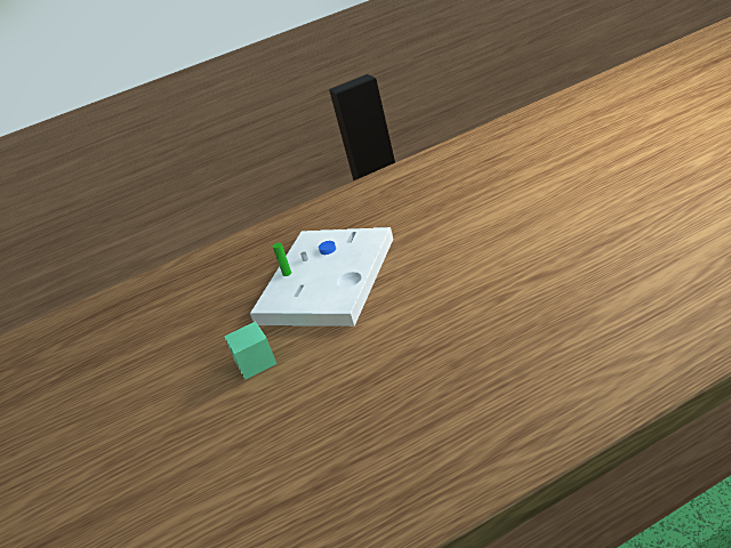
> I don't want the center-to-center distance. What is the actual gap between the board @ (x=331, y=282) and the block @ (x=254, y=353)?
approximately 3 cm
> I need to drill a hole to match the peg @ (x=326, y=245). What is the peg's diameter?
approximately 2 cm
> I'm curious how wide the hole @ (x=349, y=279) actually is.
approximately 3 cm
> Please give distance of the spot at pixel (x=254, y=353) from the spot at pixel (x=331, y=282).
approximately 13 cm
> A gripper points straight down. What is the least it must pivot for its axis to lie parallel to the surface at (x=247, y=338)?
approximately 90 deg
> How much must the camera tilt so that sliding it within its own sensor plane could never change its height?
approximately 57 deg
